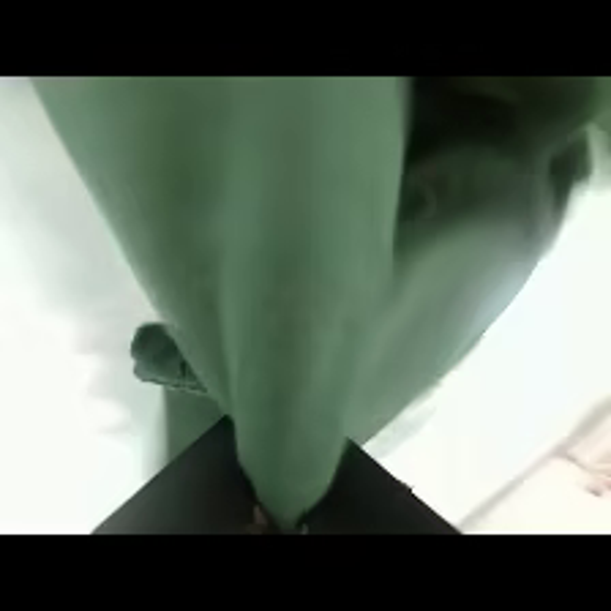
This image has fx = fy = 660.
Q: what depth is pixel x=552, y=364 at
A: Around 321 millimetres
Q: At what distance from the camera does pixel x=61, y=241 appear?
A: Around 253 millimetres
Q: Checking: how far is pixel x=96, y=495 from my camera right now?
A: Around 289 millimetres
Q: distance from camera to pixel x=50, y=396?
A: Around 271 millimetres
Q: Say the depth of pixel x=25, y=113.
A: Around 231 millimetres
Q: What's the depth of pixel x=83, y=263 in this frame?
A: Around 257 millimetres
